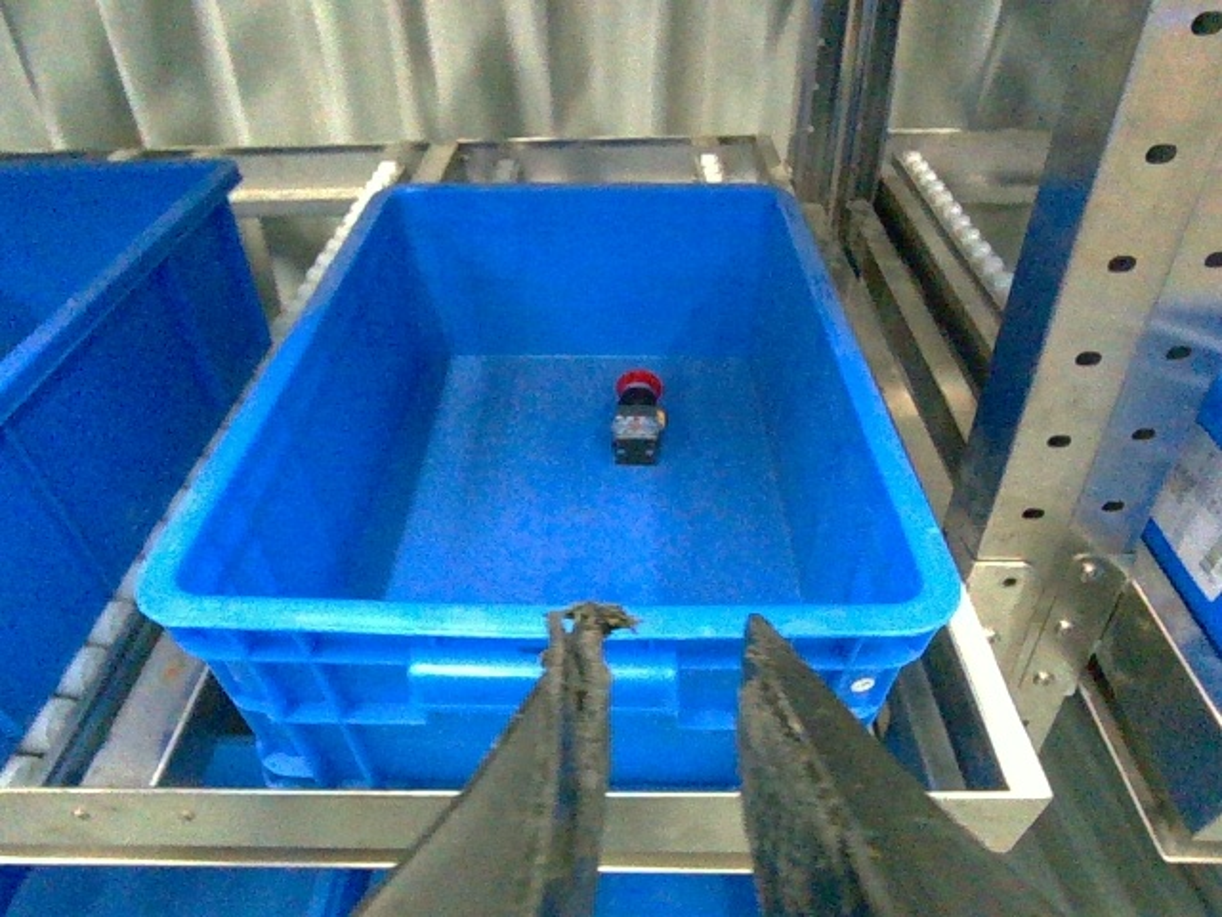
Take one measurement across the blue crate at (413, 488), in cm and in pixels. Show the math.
Real span ~ 32.4 cm
Edges: (195, 486), (917, 486)
Span in pixels = 917 - 195 = 722 px
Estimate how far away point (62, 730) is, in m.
0.43
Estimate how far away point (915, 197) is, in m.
0.98
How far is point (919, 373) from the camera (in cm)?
75.0
